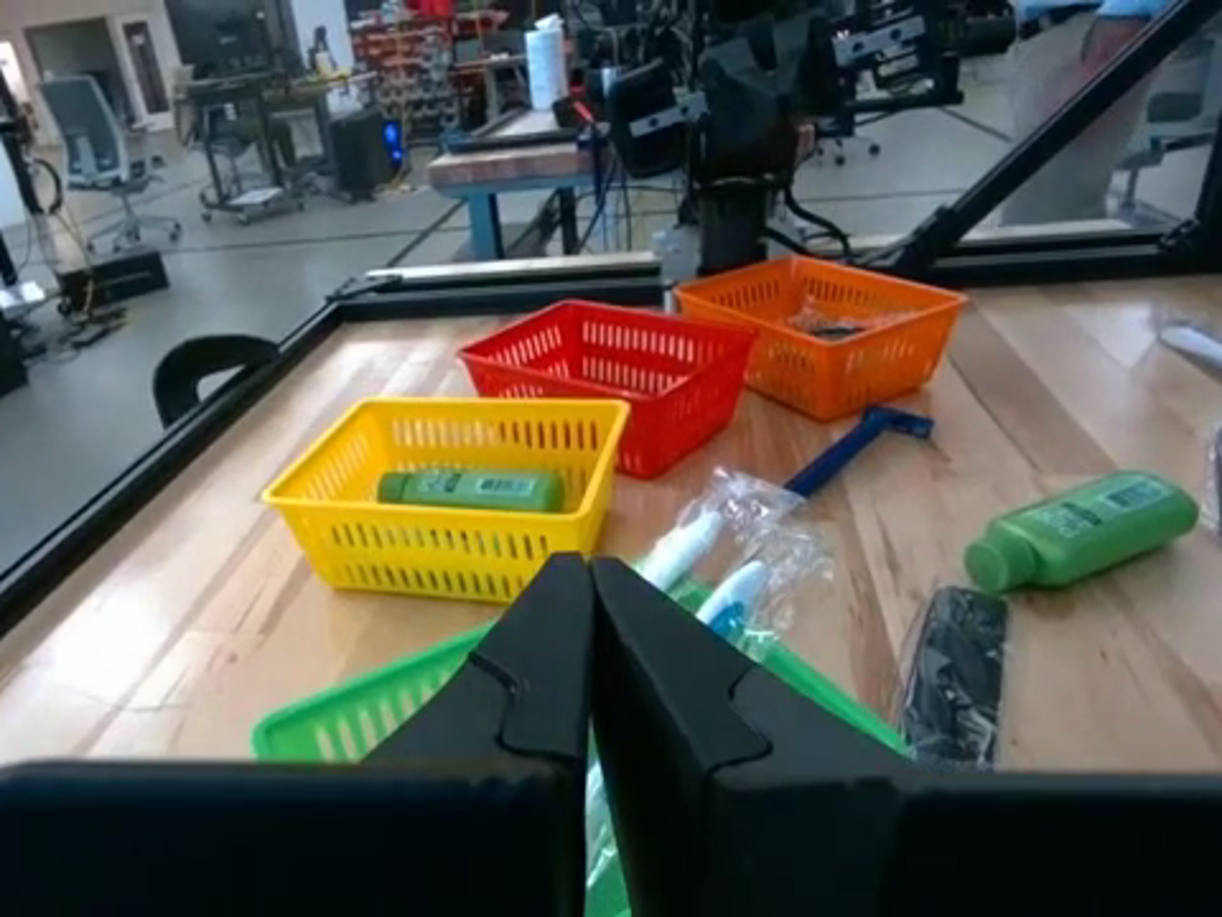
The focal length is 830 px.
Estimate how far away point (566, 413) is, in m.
0.43
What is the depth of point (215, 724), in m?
0.33
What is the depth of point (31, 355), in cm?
366.2
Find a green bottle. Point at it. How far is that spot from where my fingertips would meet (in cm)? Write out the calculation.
Where the fingertips would meet: pixel (591, 610), depth ≈ 11.0 cm
Green bottle: pixel (1060, 538), depth ≈ 33.4 cm
Forward = object depth − fingertip depth = 33.4 − 11.0 = 22.4 cm
Right of the fingertips ≈ 21.3 cm
Down from the fingertips ≈ 1.1 cm
Distance = √(forward² + right² + down²) = √(22.4² + 21.3² + 1.1²) = 30.9 cm
